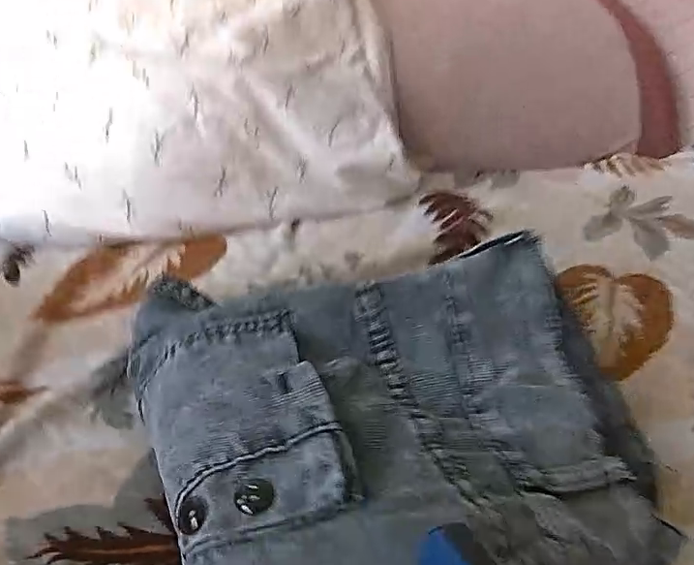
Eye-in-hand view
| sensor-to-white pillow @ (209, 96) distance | 45 cm |
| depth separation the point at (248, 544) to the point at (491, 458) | 5 cm |
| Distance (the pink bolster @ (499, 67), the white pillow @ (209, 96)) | 33 cm |
